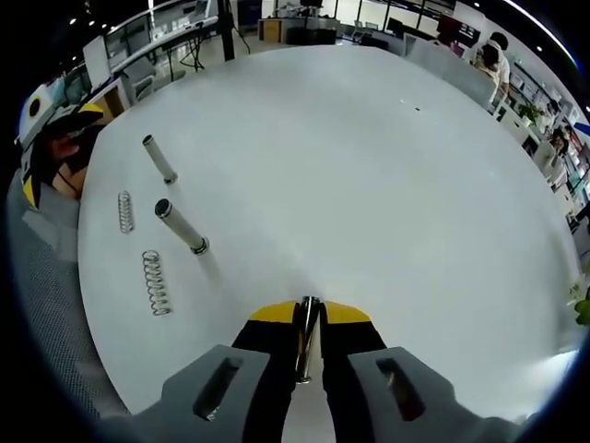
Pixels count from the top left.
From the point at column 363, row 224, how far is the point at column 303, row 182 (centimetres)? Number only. 6.5
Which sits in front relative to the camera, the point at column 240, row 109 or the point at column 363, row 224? point at column 363, row 224
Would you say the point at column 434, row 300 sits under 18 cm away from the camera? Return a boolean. True
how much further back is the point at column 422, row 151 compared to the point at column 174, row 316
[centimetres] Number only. 10.5
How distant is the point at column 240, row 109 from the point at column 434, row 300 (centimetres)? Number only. 32.2
